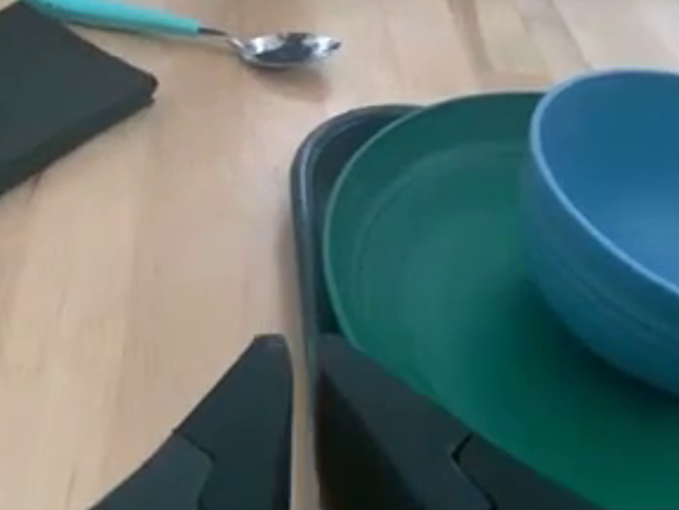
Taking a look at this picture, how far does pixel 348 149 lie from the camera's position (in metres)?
0.382

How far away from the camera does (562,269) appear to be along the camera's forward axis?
0.909 ft

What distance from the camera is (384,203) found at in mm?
347

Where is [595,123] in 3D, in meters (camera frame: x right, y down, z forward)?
(0.105, -0.055, 0.336)

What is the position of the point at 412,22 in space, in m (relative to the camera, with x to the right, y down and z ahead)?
(0.046, -0.152, 0.509)

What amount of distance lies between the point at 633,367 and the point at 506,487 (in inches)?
9.33

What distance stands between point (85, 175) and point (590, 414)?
243 mm

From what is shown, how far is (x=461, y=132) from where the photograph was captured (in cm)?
38.3

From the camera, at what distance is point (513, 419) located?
29.7 cm

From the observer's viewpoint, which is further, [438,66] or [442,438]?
[438,66]

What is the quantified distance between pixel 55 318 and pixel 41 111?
0.409 feet

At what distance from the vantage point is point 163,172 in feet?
1.208

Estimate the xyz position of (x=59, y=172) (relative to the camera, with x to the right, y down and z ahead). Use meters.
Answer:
(-0.135, -0.040, 0.355)

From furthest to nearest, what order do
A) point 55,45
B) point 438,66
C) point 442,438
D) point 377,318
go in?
point 438,66 → point 55,45 → point 377,318 → point 442,438

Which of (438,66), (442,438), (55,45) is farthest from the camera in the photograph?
(438,66)

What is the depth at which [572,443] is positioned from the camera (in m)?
0.293

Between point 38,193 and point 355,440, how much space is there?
0.298 m

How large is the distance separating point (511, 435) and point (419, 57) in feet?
0.874

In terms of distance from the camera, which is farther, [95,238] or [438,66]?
[438,66]

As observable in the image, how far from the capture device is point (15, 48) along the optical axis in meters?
0.397

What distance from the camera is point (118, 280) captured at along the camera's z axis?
31.6cm

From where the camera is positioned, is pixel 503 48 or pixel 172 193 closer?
pixel 172 193
